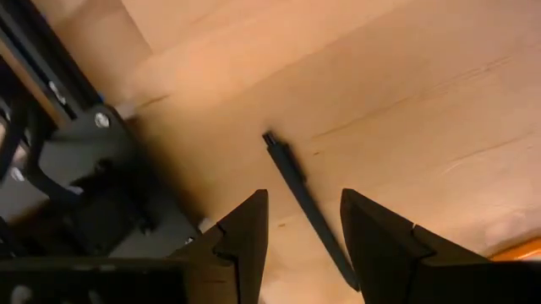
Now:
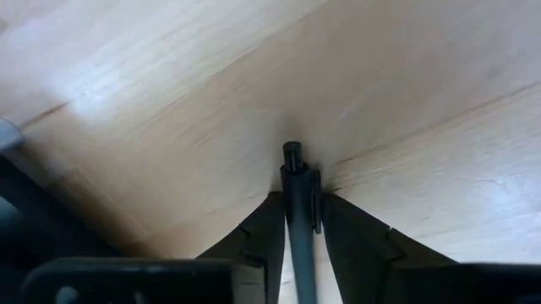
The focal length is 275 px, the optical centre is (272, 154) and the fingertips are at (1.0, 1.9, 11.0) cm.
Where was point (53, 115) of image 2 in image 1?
[157, 102]
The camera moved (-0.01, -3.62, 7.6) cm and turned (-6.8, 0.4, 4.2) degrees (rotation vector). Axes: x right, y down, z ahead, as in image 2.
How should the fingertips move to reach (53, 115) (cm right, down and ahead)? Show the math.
Same point in image 1: (157, 102)
Lens distortion: small
Without the rotation = (157, 102) rotated by (6.8, -0.4, -4.2) degrees = (147, 76)
Disparity in x = 147 - 53 = 94 px
Pixels from centre = 147 - 272 = -125 px
Depth = (focal length * move right - pixels from centre * move ahead) / disparity = (275 * (-0.01) - (-125) * 7.6) / 94 = (-2.75 - (-950)) / 94 = 947.25 / 94 = 10.1 cm
Right of the camera ≈ -8.2 cm
Down from the camera ≈ -1.5 cm
From the fingertips = (right, down, depth) - fingertips = (-8.2, -1.5, 10.1) - (1.0, 1.9, 11.0) = (-9.2, -3.4, -0.9) cm
Between the fingers? no
